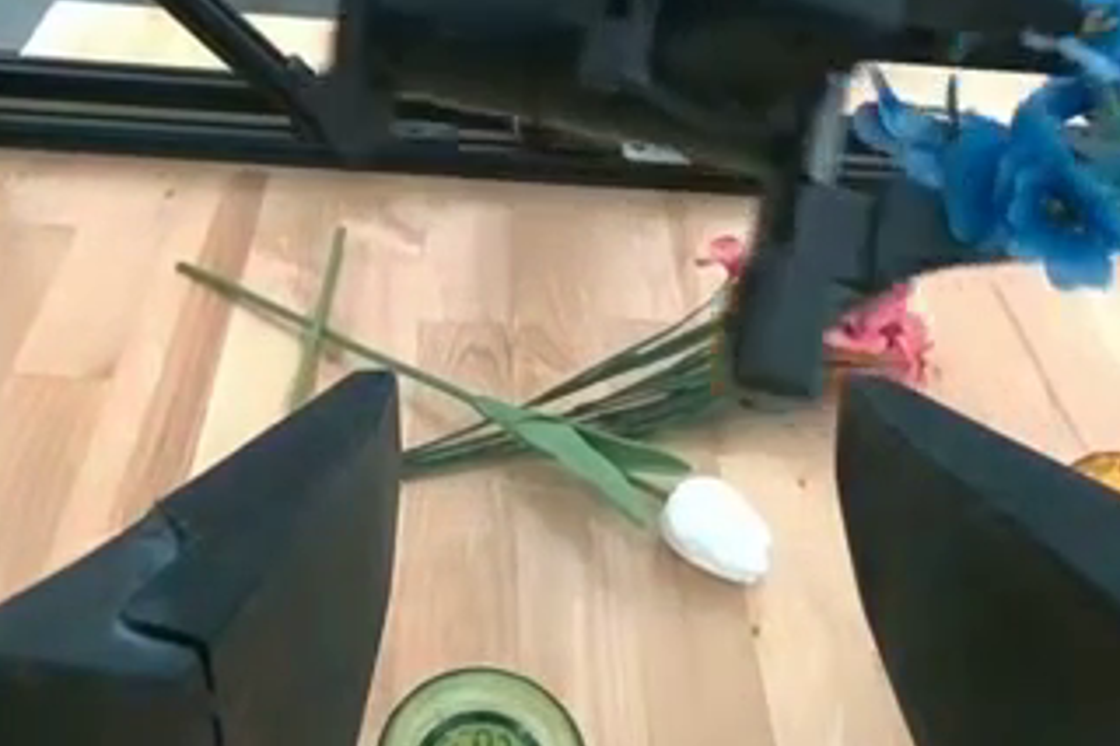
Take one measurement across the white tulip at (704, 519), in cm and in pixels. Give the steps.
Real span: about 5.0 cm
Edge pixels: (673, 488), (762, 577)
Span in the image = sqrt((762 - 673)^2 + (577 - 488)^2) = 126 px
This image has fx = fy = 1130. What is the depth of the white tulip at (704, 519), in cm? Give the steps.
Depth = focal length * real span / span in the image = 1130 * 5.0 / 126 = 44.8 cm
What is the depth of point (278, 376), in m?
0.538
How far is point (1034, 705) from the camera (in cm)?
7.3
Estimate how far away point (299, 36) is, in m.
0.801
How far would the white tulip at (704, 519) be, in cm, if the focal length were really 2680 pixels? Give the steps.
Depth = focal length * real span / span in the image = 2680 * 5.0 / 126 = 106.3 cm
